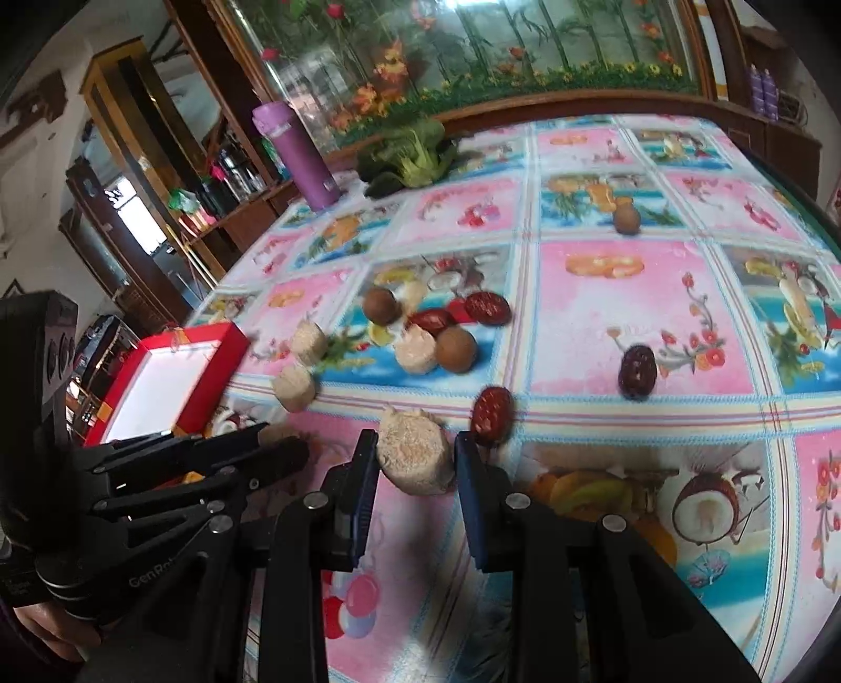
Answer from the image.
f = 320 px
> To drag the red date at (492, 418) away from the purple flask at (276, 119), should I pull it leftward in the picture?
no
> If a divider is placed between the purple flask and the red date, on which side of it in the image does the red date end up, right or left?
right
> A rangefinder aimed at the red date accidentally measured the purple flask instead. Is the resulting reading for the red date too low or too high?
too high
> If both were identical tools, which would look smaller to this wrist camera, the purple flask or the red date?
the purple flask
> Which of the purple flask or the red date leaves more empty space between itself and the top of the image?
the red date
